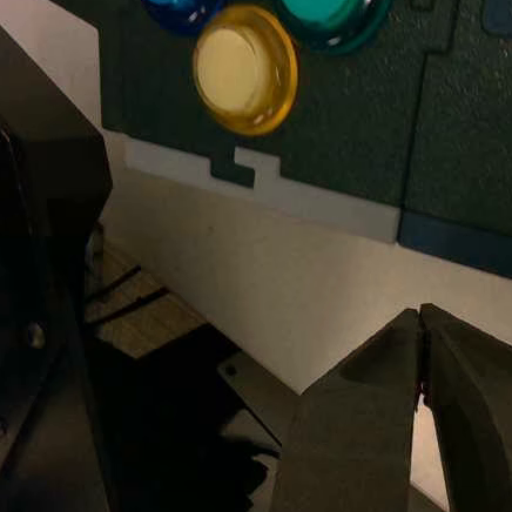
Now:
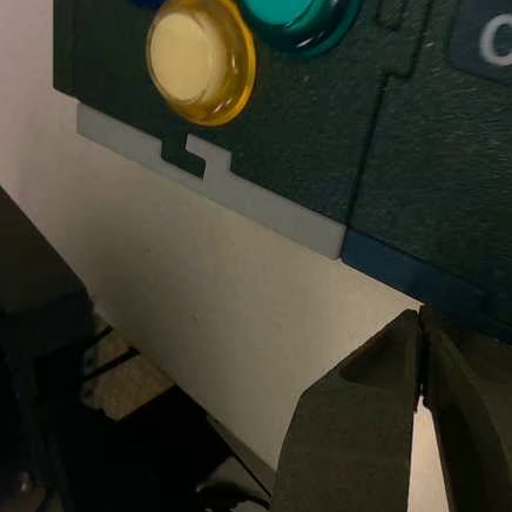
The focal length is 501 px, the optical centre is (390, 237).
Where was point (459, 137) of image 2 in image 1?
moved
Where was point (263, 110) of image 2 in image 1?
moved
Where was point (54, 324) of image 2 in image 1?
[71, 167]
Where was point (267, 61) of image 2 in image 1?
moved
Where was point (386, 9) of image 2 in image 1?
moved
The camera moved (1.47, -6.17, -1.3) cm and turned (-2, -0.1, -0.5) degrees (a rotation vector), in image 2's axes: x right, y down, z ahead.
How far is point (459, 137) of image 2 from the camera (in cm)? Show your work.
Same point in image 1: it moved, so can't triangulate
Depth ~ 10.4 cm
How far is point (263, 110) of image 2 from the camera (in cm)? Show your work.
Same point in image 1: it moved, so can't triangulate
Depth ~ 12.4 cm
